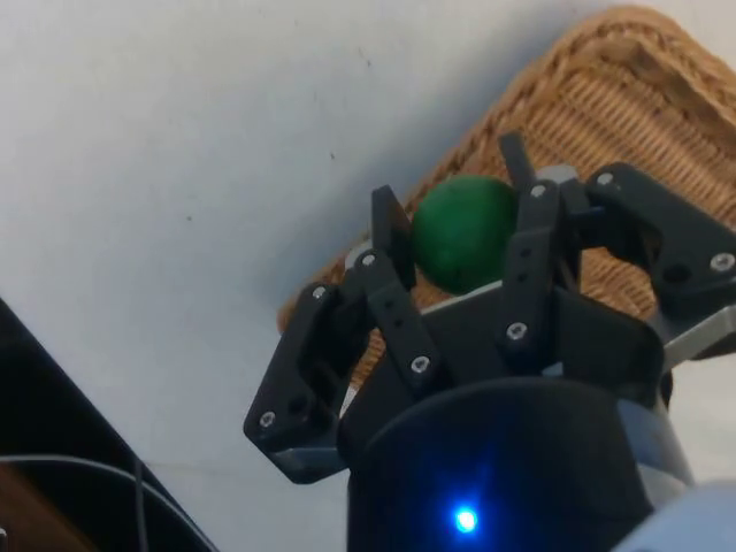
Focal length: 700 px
From where the camera is, is the spot at <69, 258> the more distant one compared to the spot at <85, 86>? True or false?
Answer: True
Can you tell me which is farther away, the basket at <610, 104> or the spot at <604, 284>?
Answer: The spot at <604, 284>
Order the spot at <401, 39> and the spot at <54, 436> by distance to the camera: which is closest?
Answer: The spot at <401, 39>
Estimate the distance from the camera to the spot at <159, 76>.
Answer: 41.4 cm
please estimate depth for the spot at <288, 67>
Answer: 40.1 cm
Please determine how far apart the spot at <159, 76> and the basket at <610, 104> are.
Answer: 25.8 cm
